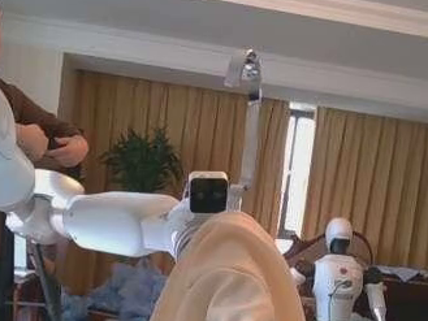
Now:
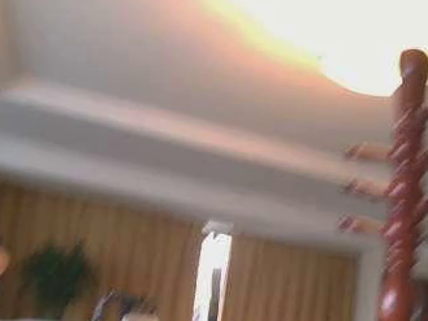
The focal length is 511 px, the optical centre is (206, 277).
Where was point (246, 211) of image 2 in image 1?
[334, 84]
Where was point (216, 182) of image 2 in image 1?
[301, 54]
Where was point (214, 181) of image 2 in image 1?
[298, 52]
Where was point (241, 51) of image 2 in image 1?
out of view
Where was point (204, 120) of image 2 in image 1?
out of view
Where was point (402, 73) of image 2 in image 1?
out of view
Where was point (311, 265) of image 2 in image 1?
[405, 142]
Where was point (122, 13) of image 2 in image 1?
out of view
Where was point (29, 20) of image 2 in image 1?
out of view
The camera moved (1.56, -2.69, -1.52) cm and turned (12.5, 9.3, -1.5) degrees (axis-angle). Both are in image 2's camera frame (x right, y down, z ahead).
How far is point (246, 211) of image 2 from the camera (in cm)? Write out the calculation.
Same point in image 1: (334, 84)
Lens distortion: small
Corrected for the turn = (334, 84) rotated by (-12.5, -9.3, 1.5) degrees = (247, 209)
Disparity in y = 209 − 211 = -2 px, too small to triangulate
Depth ≈ 495.7 cm
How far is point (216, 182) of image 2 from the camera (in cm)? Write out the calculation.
Same point in image 1: (301, 54)
Lens distortion: small
Corrected for the turn = (301, 54) rotated by (-12.5, -9.3, 1.5) degrees = (217, 181)
Disparity in x = 217 − 216 = 1 px, too small to triangulate
Depth ≈ 472.3 cm
